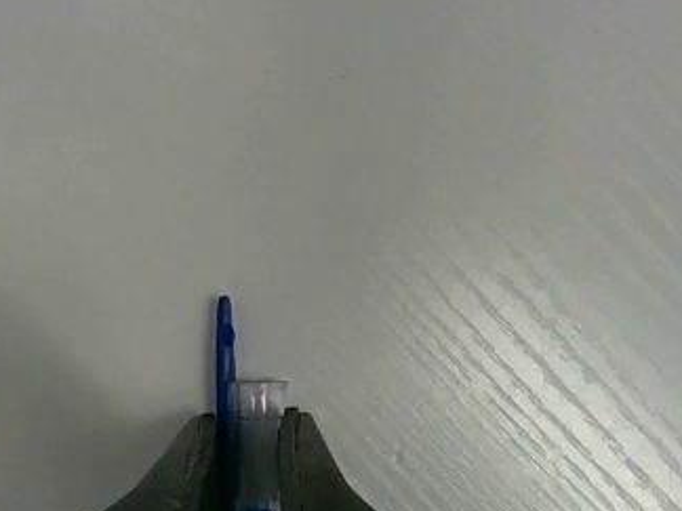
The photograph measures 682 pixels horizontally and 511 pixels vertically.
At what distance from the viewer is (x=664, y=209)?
160 mm

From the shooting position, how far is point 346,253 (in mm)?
152

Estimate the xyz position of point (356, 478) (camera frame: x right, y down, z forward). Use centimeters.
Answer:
(0.2, 2.9, 10.8)

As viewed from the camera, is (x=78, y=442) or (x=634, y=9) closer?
(x=78, y=442)

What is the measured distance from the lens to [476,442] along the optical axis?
5.94 inches

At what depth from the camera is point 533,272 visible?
15.6 centimetres

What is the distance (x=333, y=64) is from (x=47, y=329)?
70mm

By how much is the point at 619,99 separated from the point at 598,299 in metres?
0.04

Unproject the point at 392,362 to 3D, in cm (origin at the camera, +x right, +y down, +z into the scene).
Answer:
(0.9, 2.0, 15.1)

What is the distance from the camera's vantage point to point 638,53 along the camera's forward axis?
0.534ft

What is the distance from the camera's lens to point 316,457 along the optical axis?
0.391ft

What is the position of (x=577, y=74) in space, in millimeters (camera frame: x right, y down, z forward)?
(44, -33, 161)

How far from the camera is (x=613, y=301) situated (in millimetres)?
157

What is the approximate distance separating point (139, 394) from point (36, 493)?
0.03m

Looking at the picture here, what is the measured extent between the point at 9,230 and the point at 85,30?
0.126 feet

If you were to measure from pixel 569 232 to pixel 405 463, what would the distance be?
0.05m

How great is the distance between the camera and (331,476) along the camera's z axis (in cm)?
11.4

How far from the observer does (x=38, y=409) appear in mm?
142

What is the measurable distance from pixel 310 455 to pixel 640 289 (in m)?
0.07
